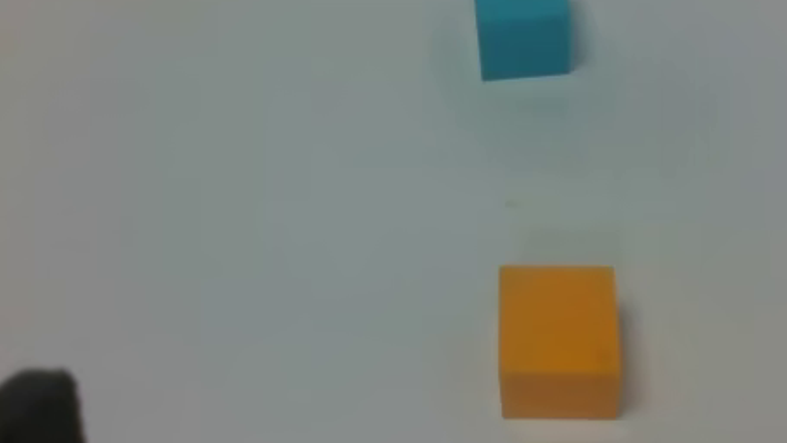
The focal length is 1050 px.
approach-axis distance from the jaw tips to the sky-blue cube at (521, 12) (cm): 32.9
L/R offset from the fingertips to the orange cube at (559, 338) (cm; use signs: + is left): -4.7
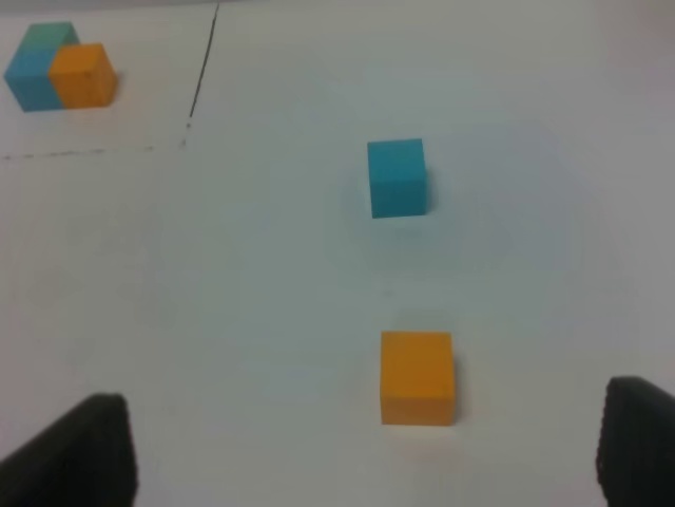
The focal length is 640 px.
approach-axis distance from the jaw tips to the orange cube (cm): 19.4
L/R offset from the fingertips to the orange cube (cm; count left as positive): -4.5
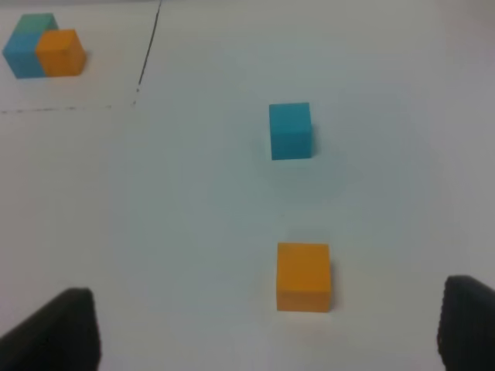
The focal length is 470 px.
approach-axis distance from the jaw tips to the orange cube at (303, 277) (cm): 19.4
L/R offset from the fingertips to the orange cube at (303, 277) (cm; positive means left): -4.3
